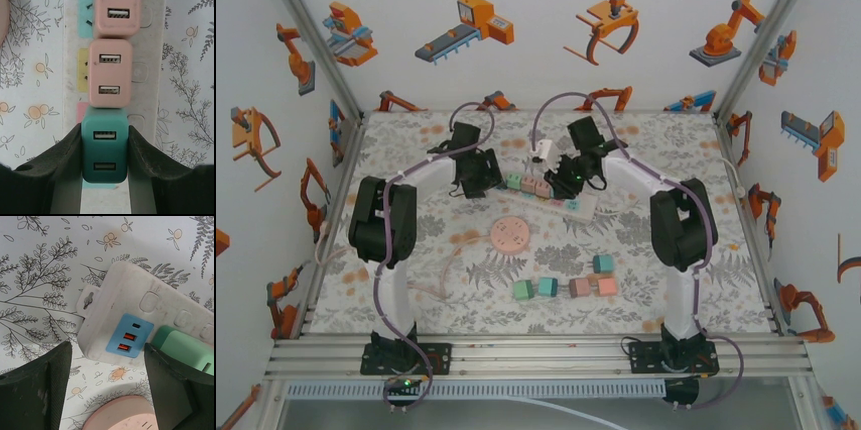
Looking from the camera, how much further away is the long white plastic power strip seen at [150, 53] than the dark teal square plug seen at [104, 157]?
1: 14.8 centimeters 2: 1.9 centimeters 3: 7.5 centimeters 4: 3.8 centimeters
4
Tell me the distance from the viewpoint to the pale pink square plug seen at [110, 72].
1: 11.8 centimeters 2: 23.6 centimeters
1
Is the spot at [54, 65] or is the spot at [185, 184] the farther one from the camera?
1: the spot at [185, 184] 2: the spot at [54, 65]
2
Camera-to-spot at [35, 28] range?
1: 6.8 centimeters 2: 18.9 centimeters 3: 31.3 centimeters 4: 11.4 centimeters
2
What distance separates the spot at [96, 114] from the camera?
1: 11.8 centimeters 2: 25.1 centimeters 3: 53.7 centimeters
1
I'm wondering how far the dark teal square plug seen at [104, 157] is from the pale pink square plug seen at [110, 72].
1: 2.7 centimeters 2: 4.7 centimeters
2
